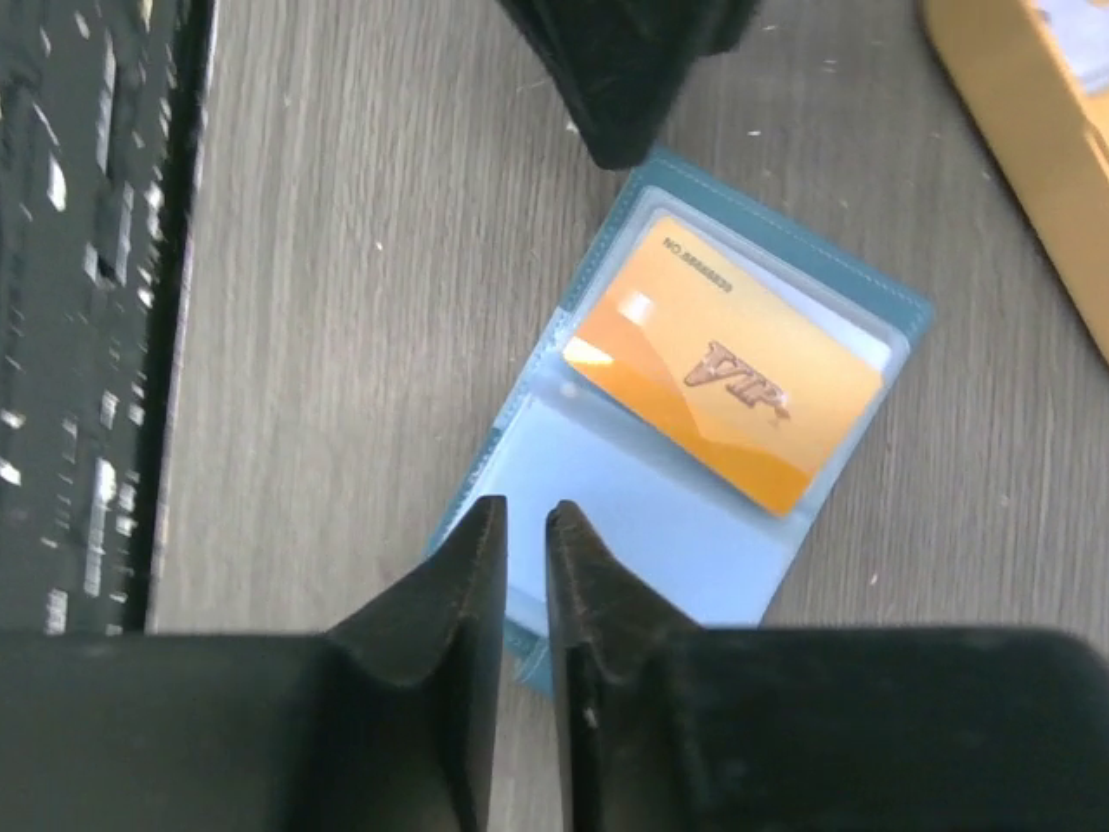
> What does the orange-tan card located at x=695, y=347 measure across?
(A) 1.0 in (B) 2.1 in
B
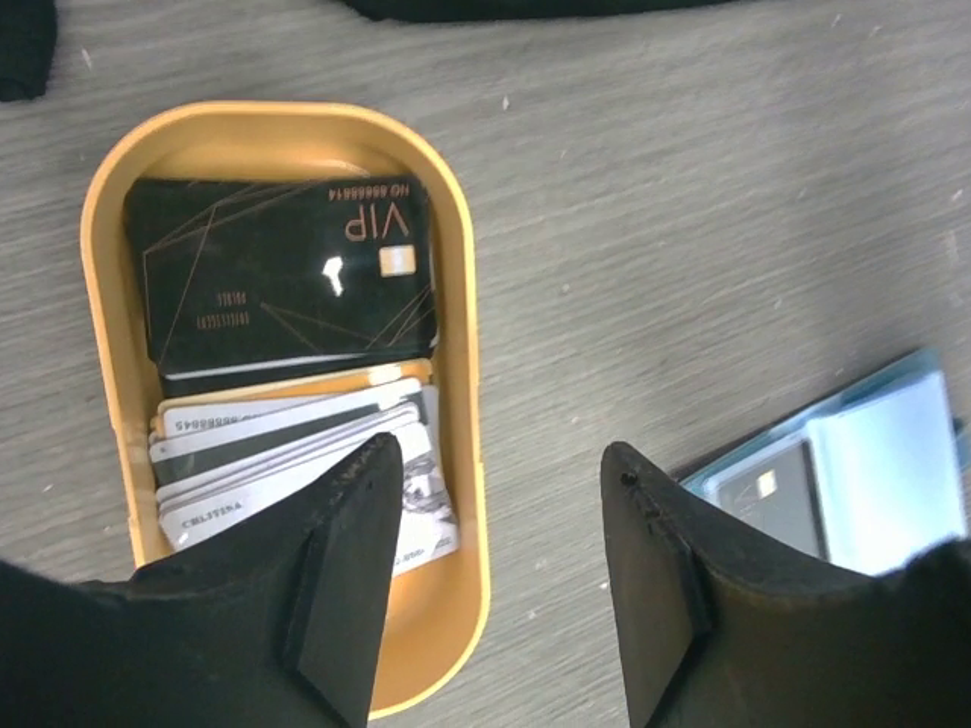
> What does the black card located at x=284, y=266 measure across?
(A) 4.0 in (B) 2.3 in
B
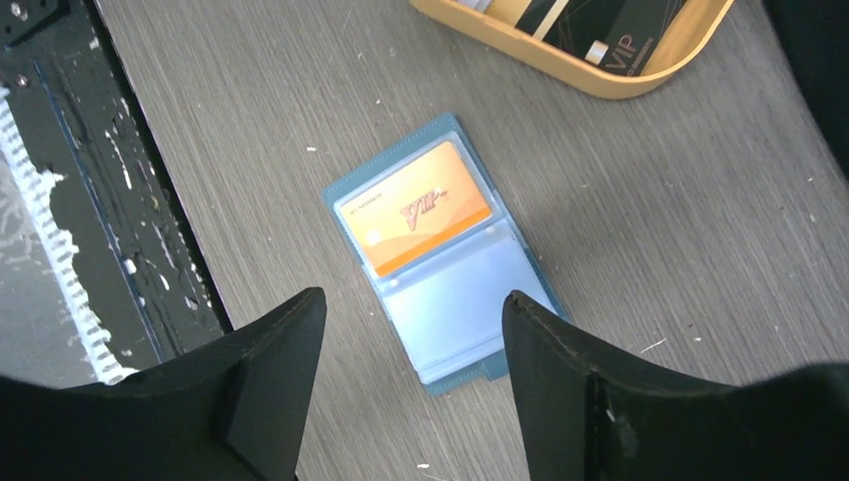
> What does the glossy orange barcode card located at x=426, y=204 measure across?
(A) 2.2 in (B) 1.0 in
A
